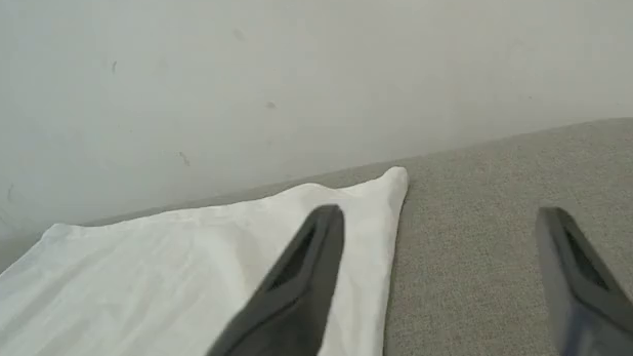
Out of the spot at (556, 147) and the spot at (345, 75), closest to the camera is the spot at (556, 147).
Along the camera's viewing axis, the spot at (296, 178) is 27.4 inches out.
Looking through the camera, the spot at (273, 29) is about 24.4 inches away.
